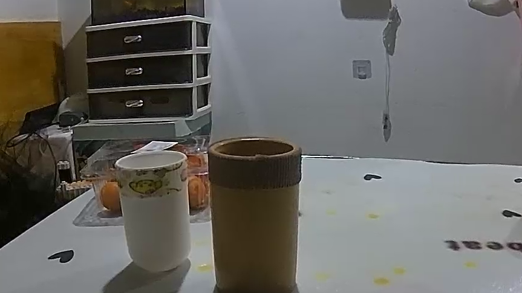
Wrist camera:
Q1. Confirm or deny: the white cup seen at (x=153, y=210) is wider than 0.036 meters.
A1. Yes.

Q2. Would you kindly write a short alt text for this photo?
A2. Two cylindrical containers stand on a pale patterned table, with packaged orange fruit and a drawer unit behind them.

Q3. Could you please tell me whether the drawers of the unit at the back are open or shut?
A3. The drawers of the unit at the back are shut.

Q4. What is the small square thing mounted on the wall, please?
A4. A wall socket or switch plate

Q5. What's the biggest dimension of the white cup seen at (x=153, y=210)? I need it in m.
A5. 0.112 meters, roughly.

